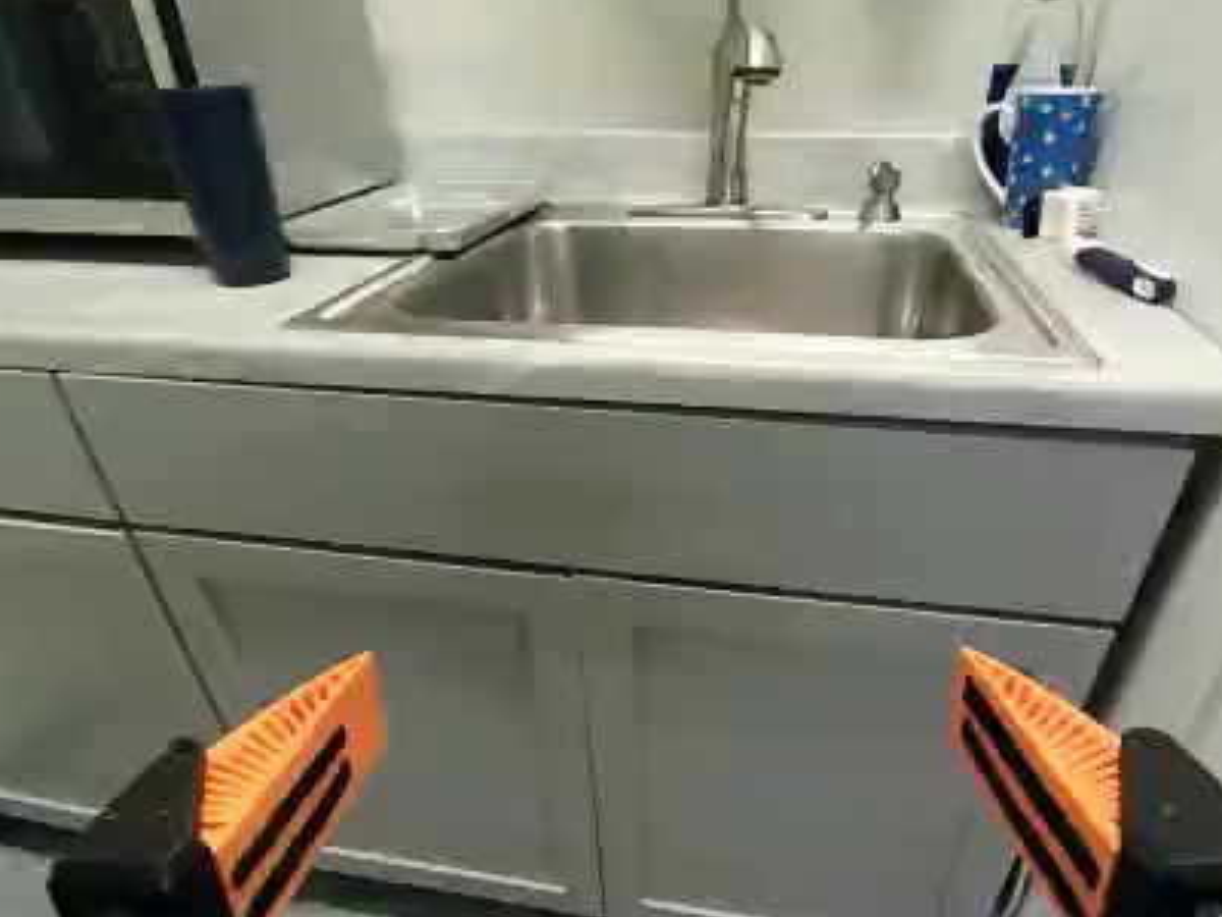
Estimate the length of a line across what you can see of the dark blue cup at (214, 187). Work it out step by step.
Actual size ≈ 7.8 cm
Edges: (182, 195), (271, 173)
Apparent size = sqrt((271 - 182)^2 + (195 - 173)^2) = 92 px
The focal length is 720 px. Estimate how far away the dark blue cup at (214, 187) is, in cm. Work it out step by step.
Distance from the camera = focal length * actual size / apparent size = 720 * 7.8 / 92 = 61.0 cm
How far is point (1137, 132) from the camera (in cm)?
68.8
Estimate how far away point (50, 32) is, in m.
0.66
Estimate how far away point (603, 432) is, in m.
0.55
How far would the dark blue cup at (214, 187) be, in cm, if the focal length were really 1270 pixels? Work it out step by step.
Distance from the camera = focal length * actual size / apparent size = 1270 * 7.8 / 92 = 107.7 cm
